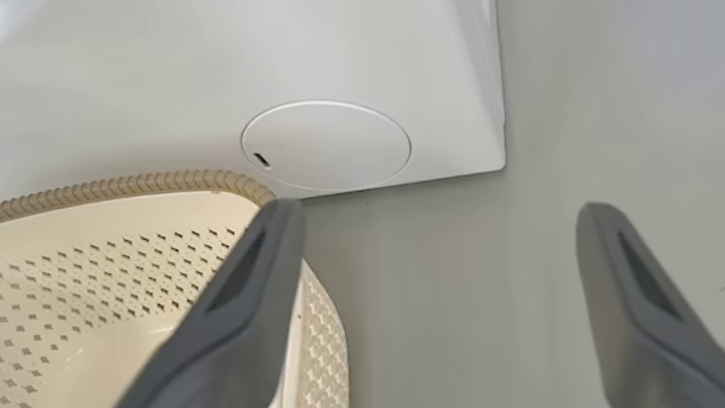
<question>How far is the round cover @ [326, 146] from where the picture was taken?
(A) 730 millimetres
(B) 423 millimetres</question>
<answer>B</answer>
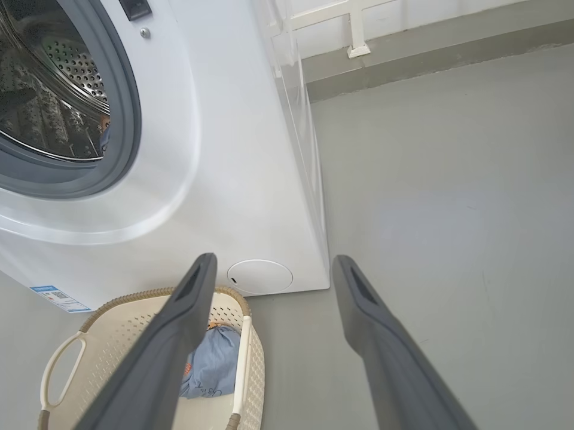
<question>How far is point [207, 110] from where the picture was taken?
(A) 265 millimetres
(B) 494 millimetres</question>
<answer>A</answer>
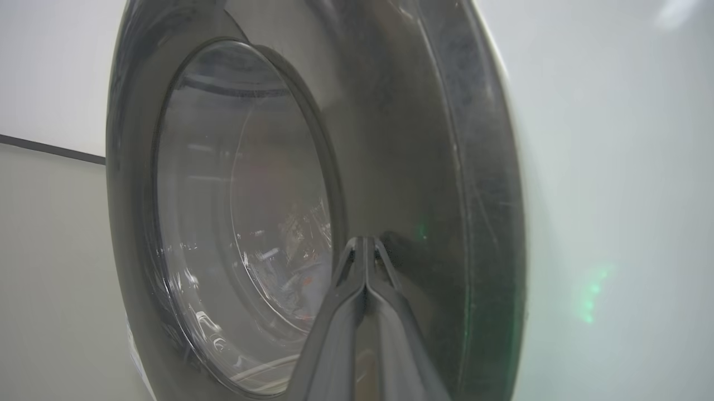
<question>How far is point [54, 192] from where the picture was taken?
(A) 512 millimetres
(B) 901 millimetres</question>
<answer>B</answer>
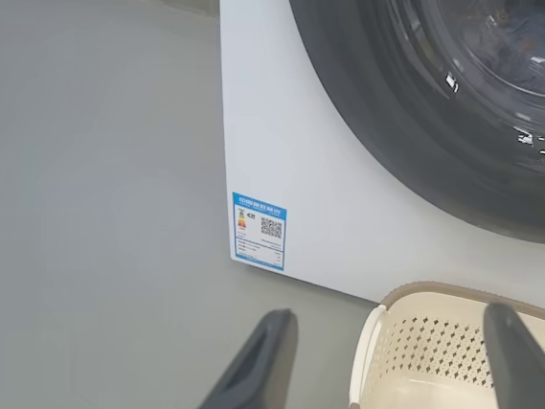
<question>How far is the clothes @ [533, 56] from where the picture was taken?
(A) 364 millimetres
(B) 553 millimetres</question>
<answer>A</answer>
